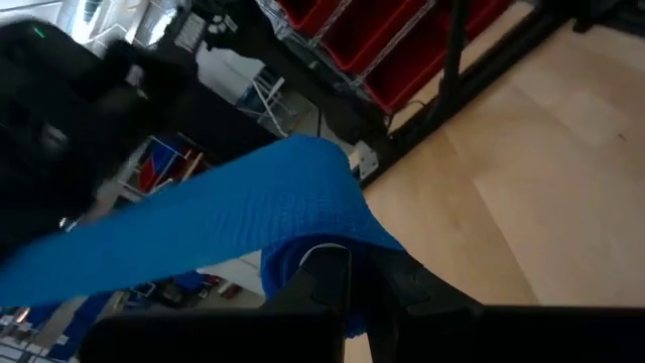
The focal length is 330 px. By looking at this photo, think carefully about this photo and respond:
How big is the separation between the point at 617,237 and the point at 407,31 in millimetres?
1683

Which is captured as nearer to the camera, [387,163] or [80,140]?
[80,140]

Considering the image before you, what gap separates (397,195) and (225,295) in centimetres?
298.0

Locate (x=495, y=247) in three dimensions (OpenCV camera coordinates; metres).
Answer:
(0.201, 0.074, 0.382)

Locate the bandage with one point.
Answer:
(222, 218)

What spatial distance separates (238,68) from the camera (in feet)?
15.430

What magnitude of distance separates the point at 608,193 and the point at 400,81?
1.694m

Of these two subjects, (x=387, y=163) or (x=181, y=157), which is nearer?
(x=387, y=163)

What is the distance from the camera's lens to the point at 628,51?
0.390 m

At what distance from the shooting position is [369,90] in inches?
77.75

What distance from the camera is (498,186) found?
0.429 metres

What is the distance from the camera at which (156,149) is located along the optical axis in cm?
473.5

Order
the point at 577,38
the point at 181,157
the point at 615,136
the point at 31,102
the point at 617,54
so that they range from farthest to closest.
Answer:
the point at 181,157
the point at 577,38
the point at 617,54
the point at 615,136
the point at 31,102

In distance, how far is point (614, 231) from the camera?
29.6 cm

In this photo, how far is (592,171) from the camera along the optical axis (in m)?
0.341

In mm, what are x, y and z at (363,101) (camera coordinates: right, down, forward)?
(74, -158, 622)

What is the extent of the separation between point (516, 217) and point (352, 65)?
158.6 cm

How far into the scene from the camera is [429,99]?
662mm
